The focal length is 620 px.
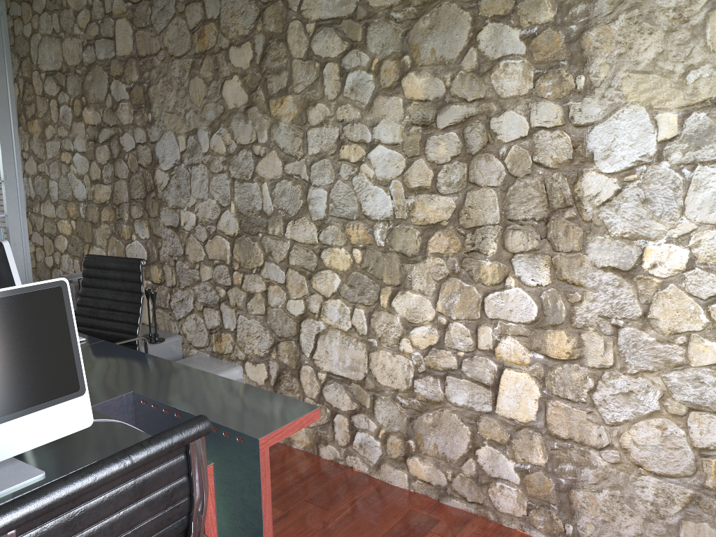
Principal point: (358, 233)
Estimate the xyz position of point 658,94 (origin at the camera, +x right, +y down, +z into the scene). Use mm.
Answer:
(970, -450, 2000)

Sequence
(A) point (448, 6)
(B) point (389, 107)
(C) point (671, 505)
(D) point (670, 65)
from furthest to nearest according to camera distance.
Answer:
(B) point (389, 107)
(A) point (448, 6)
(C) point (671, 505)
(D) point (670, 65)

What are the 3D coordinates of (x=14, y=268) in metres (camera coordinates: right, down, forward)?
(-1.37, 0.14, 2.47)

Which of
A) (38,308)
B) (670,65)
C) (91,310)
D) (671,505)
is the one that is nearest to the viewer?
(38,308)

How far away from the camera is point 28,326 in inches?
63.2

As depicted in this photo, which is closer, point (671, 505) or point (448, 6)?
point (671, 505)

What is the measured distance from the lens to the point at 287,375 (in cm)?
322

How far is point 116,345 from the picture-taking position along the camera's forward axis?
2652mm

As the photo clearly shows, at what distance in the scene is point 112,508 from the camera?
112 centimetres

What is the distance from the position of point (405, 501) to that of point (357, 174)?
1463 mm

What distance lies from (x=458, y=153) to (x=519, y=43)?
47 cm

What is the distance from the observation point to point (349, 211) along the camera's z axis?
2834mm

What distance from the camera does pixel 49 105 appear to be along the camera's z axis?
171 inches

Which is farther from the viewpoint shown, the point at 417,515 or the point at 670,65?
the point at 417,515

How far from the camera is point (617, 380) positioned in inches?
86.1

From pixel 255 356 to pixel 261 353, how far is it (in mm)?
56

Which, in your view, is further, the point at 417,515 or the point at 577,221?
the point at 417,515

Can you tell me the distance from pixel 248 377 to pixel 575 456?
5.85ft

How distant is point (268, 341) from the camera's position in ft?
10.7

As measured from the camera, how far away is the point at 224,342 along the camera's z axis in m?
3.49

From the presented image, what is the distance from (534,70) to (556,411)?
1.27 m

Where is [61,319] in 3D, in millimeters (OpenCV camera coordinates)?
(-802, 232, 1673)

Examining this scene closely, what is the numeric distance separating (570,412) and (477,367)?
0.39 metres
